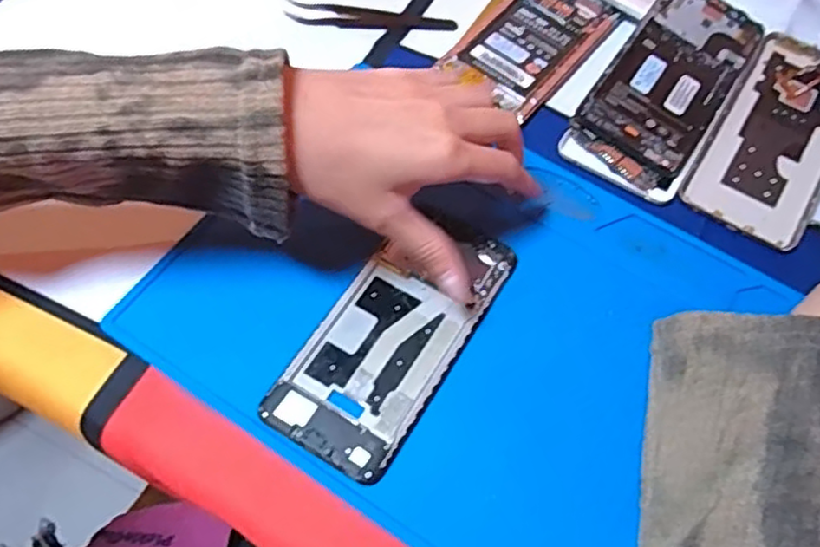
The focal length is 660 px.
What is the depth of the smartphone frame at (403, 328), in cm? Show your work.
Endpoints: (465, 223), (316, 455)
Physical size ≈ 14.6 cm
Size in pixels = √((465 − 316)² + (455 − 223)²) = 276 px
Depth = focal length × physical size / size in pixels = 660 × 14.6 / 276 = 34.9 cm
